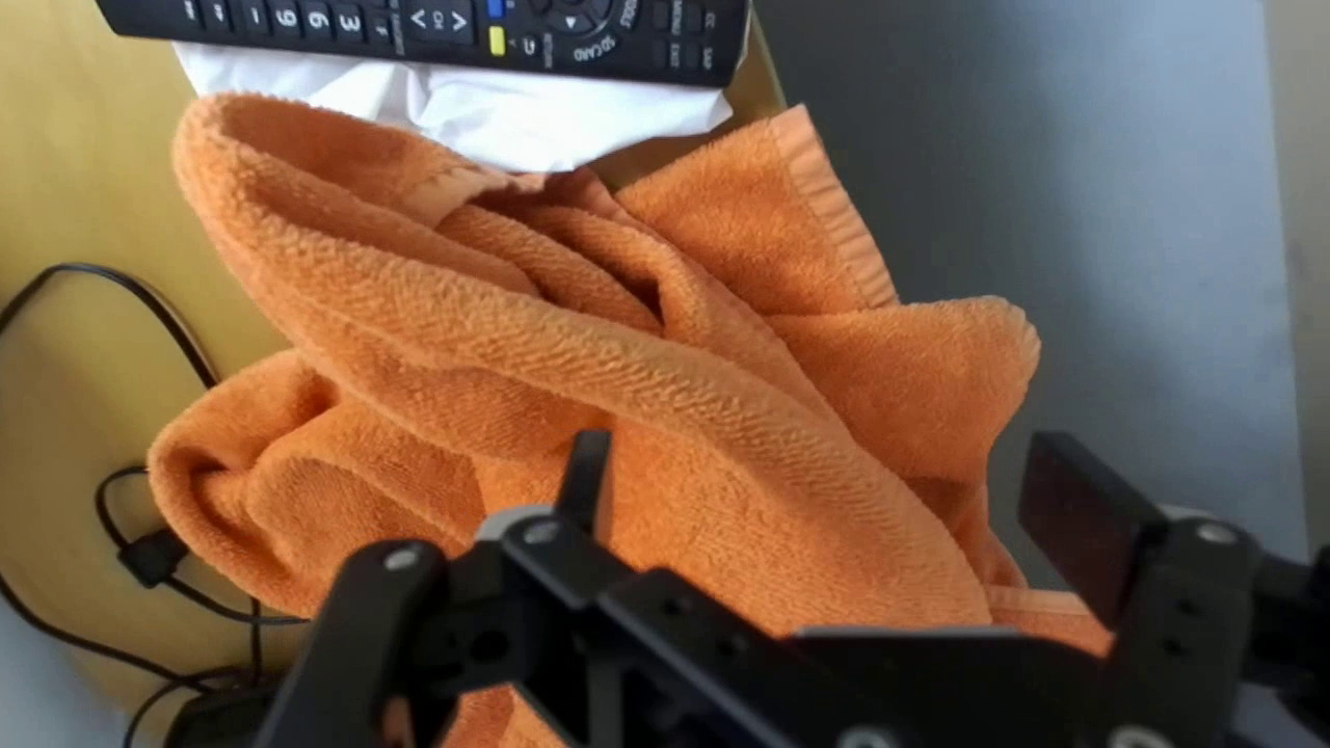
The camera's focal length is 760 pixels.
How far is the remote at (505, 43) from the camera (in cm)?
25.4
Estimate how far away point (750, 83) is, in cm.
25.3
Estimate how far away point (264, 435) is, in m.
0.290
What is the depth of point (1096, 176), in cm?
47.9
